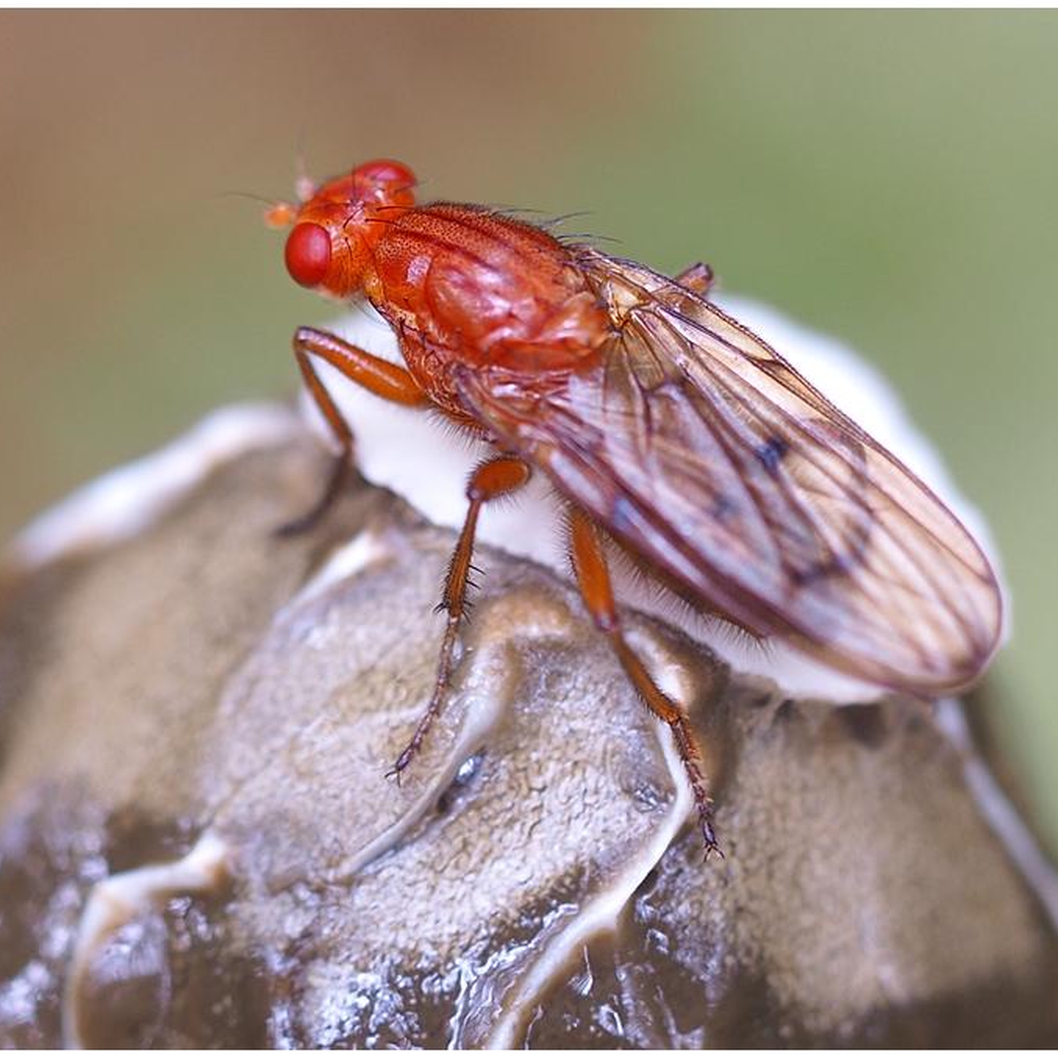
Tell me the actual length of the red fly. Roughly is fine.
Answer:
10 millimetres
Depth of the red fly from the viewer? Roughly is fine.
Answer:
25 millimetres
